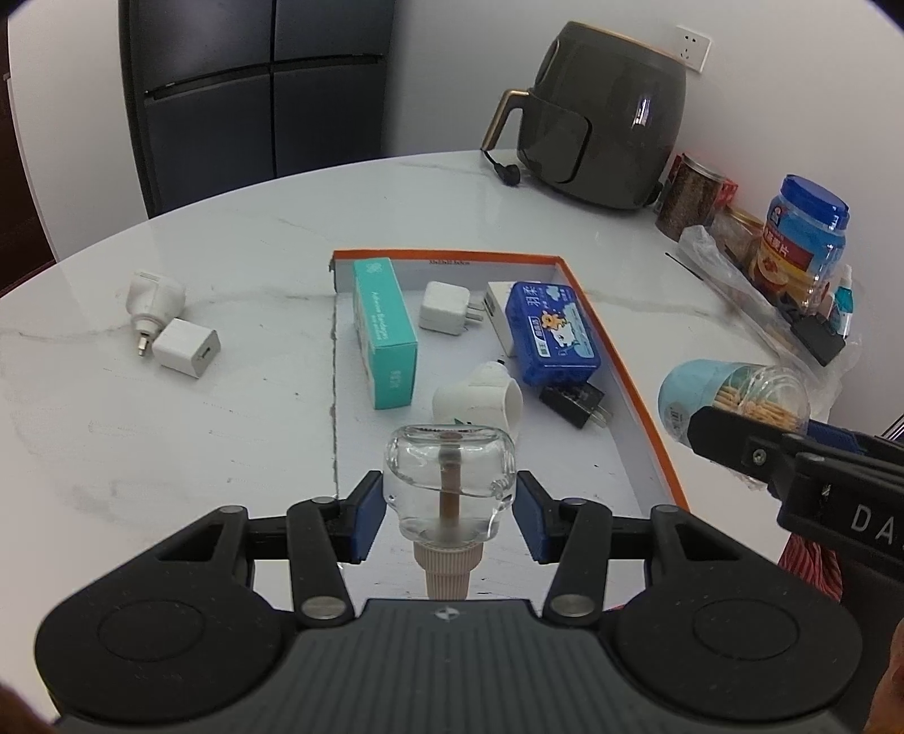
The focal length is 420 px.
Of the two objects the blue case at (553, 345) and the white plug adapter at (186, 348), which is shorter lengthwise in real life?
the white plug adapter

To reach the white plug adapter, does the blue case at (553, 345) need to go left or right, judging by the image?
left

